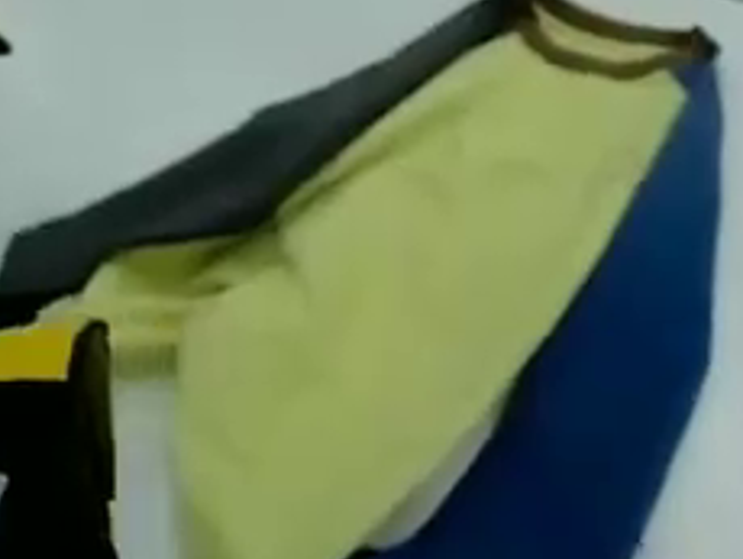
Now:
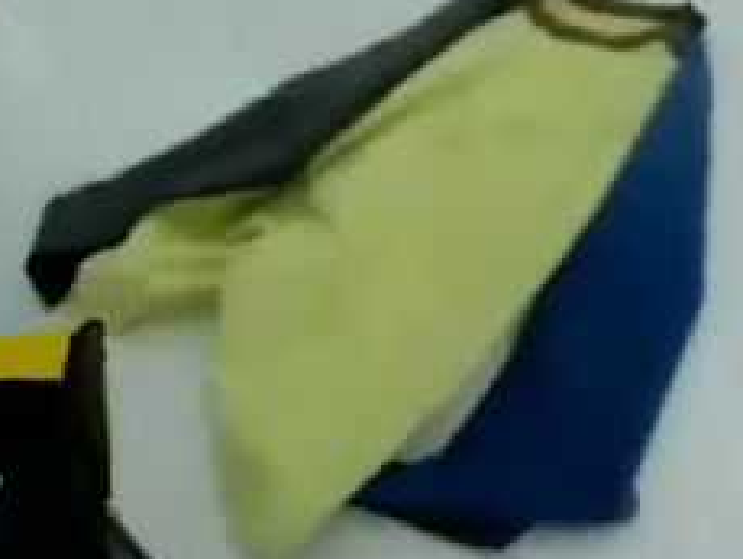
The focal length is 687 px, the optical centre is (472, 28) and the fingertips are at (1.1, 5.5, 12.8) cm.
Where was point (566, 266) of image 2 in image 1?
[561, 327]
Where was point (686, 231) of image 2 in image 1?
[693, 284]
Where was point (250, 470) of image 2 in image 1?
[215, 544]
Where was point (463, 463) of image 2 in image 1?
[442, 550]
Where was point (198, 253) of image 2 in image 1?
[163, 305]
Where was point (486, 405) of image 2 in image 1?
[466, 485]
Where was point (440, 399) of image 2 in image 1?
[421, 475]
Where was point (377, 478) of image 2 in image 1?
out of view
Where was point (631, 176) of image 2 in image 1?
[634, 223]
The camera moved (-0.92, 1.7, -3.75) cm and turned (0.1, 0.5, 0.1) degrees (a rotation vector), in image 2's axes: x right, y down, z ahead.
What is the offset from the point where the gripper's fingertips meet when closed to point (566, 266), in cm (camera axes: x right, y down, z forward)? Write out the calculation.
Match in image 1: (561, 327)
Lens distortion: too large to triangulate
Depth ~ 31.6 cm
Right of the camera ~ 4.6 cm
Down from the camera ~ 11.5 cm
From the fingertips = (right, down, depth) - fingertips = (4.6, 11.5, 31.6) - (1.1, 5.5, 12.8) = (3.5, 6.0, 18.8) cm
Between the fingers? no
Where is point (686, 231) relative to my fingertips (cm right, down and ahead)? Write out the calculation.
Match in image 1: (693, 284)
Lens distortion: too large to triangulate
Depth ~ 33.1 cm
Right of the camera ~ 11.0 cm
Down from the camera ~ 10.5 cm
From the fingertips = (right, down, depth) - fingertips = (11.0, 10.5, 33.1) - (1.1, 5.5, 12.8) = (9.9, 5.0, 20.3) cm
Between the fingers? no
